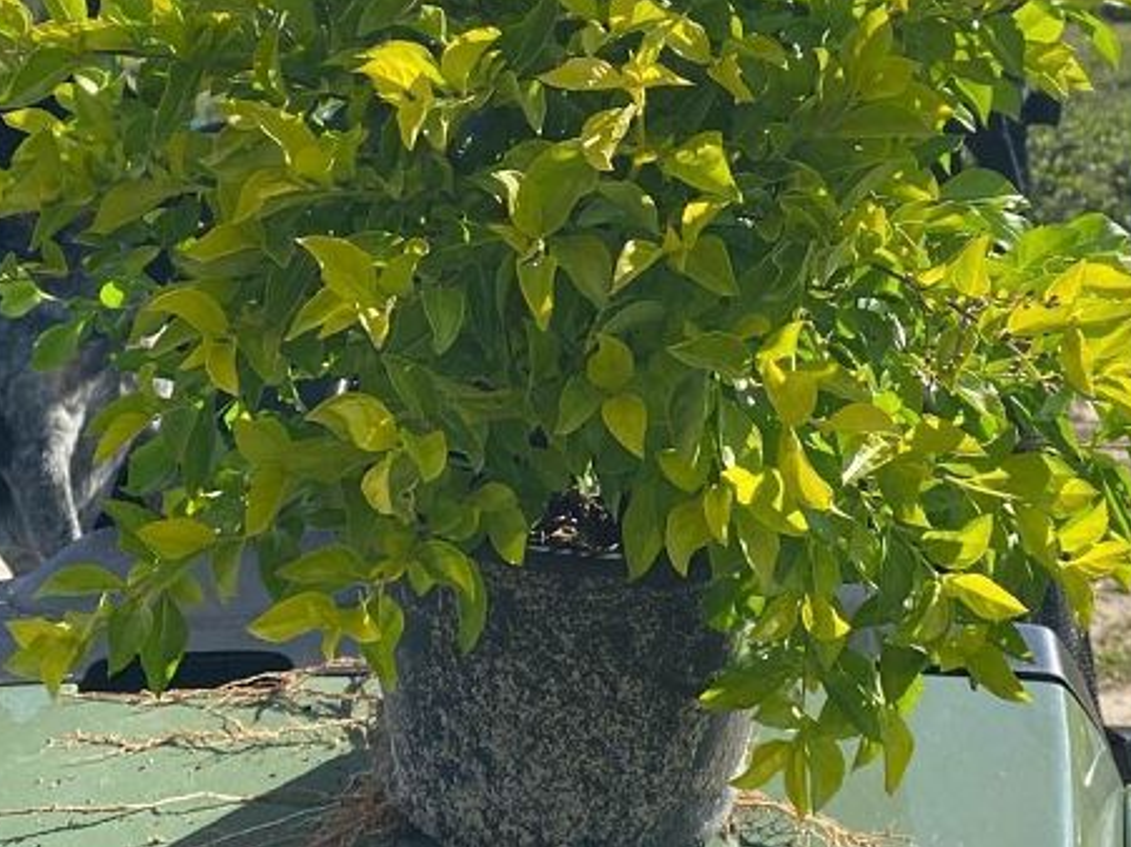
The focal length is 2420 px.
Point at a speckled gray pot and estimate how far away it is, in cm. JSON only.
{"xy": [562, 722], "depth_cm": 173.9}
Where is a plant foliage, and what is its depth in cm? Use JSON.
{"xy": [598, 179], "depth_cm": 150.3}
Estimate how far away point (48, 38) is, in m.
1.619
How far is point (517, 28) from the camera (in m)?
1.582
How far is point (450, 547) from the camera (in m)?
1.549
